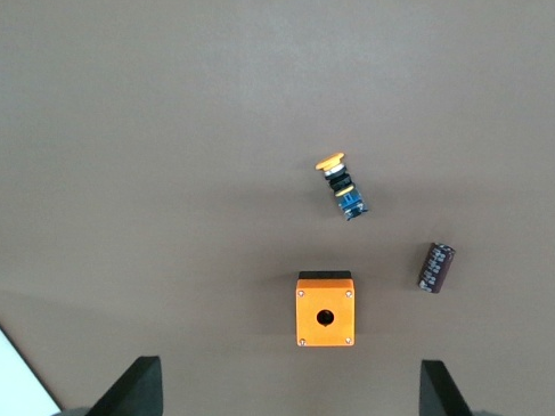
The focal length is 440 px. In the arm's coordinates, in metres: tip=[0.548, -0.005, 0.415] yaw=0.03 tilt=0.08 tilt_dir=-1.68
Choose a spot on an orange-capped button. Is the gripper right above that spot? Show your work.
Orange-capped button: at (343, 187)
Spot straight below the gripper: (316, 194)
Error right in the picture ~ 0.034 m
Error up in the picture ~ 0.014 m
Picture right, in the arm's axes = (cos(yaw), sin(yaw)) = (cos(0.03), sin(0.03)) = (1.000, 0.030)
Picture up, in the arm's axes = (-sin(yaw), cos(yaw)) = (-0.030, 1.000)
Move = error right * picture right + error up * picture up = 0.034 * (1.000, 0.030) + 0.014 * (-0.030, 1.000) = (0.034, 0.015) m
Goal = tip + move = (0.548, -0.005) + (0.034, 0.015) = (0.582, 0.010) m
Length of the move = sqrt(0.034**2 + 0.015**2) = 0.037 m
Lined up (within 0.02 m)? 0.037 >= 0.02, so no
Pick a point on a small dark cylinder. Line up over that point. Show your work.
Small dark cylinder: at (435, 266)
Spot straight below the gripper: (316, 194)
Error right in the picture ~ 0.154 m
Error up in the picture ~ -0.092 m
Picture right, in the arm's axes = (cos(yaw), sin(yaw)) = (cos(0.03), sin(0.03)) = (1.000, 0.030)
Picture up, in the arm's axes = (-sin(yaw), cos(yaw)) = (-0.030, 1.000)
Move = error right * picture right + error up * picture up = 0.154 * (1.000, 0.030) + (-0.092) * (-0.030, 1.000) = (0.157, -0.087) m
Goal = tip + move = (0.548, -0.005) + (0.157, -0.087) = (0.705, -0.092) m
Length of the move = sqrt(0.157**2 + (-0.087)**2) = 0.179 m
Already lined up (within 0.02 m)? 0.179 >= 0.02, so no
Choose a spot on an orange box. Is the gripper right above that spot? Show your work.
Orange box: at (324, 312)
Spot straight below the gripper: (316, 194)
Error right in the picture ~ 0.009 m
Error up in the picture ~ -0.143 m
Picture right, in the arm's axes = (cos(yaw), sin(yaw)) = (cos(0.03), sin(0.03)) = (1.000, 0.030)
Picture up, in the arm's axes = (-sin(yaw), cos(yaw)) = (-0.030, 1.000)
Move = error right * picture right + error up * picture up = 0.009 * (1.000, 0.030) + (-0.143) * (-0.030, 1.000) = (0.013, -0.143) m
Goal = tip + move = (0.548, -0.005) + (0.013, -0.143) = (0.561, -0.148) m
Length of the move = sqrt(0.013**2 + (-0.143)**2) = 0.144 m
Lined up (within 0.02 m)? 0.144 >= 0.02, so no
